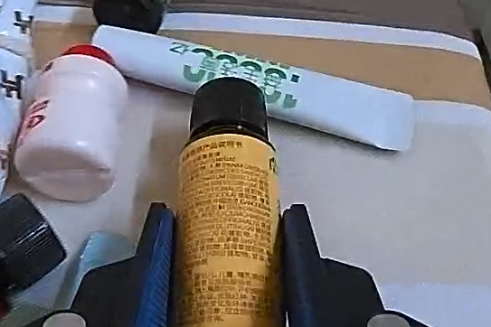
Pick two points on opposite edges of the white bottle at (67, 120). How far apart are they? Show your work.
Actual span ≈ 2.4 cm
Opposite edges: (24, 113), (120, 130)
Span in pixels = √((120 − 24)² + (130 − 113)²) = 97 px
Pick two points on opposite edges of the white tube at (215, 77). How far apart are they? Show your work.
Actual span ≈ 9.2 cm
Opposite edges: (101, 49), (411, 126)
Span in pixels = √((411 − 101)² + (126 − 49)²) = 319 px
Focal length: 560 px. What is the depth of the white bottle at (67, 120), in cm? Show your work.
Distance from the camera = focal length × actual span / span in pixels = 560 × 2.4 / 97 = 13.9 cm
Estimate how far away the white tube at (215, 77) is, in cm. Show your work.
Distance from the camera = focal length × actual span / span in pixels = 560 × 9.2 / 319 = 16.2 cm
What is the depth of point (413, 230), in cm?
13.2
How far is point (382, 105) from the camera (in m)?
0.156
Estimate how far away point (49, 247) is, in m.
0.117
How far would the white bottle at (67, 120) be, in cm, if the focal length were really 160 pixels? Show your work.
Distance from the camera = focal length × actual span / span in pixels = 160 × 2.4 / 97 = 4.0 cm
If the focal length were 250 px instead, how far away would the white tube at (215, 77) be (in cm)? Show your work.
Distance from the camera = focal length × actual span / span in pixels = 250 × 9.2 / 319 = 7.2 cm
